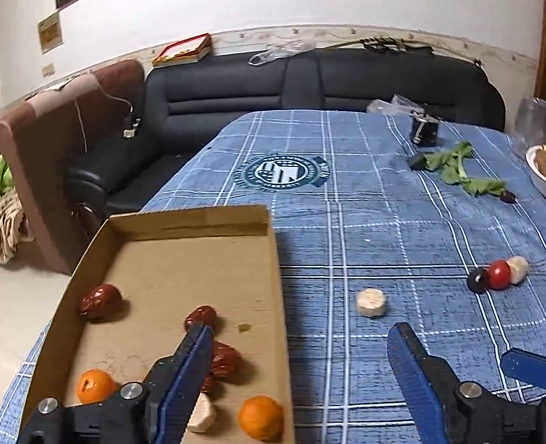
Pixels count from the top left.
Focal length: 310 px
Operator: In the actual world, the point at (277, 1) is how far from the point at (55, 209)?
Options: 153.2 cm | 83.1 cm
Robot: 153.2 cm
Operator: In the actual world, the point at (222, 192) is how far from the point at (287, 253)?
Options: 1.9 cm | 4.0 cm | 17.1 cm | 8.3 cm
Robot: 17.1 cm
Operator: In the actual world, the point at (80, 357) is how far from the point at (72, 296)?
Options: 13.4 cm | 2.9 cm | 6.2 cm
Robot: 6.2 cm
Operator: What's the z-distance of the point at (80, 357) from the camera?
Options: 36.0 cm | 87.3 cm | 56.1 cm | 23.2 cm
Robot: 23.2 cm
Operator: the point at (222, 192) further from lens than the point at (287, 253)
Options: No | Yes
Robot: Yes
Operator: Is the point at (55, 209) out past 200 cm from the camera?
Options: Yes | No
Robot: No
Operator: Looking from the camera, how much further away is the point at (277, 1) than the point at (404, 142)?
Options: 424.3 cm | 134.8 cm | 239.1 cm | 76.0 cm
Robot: 76.0 cm
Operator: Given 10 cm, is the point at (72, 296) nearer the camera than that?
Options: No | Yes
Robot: No
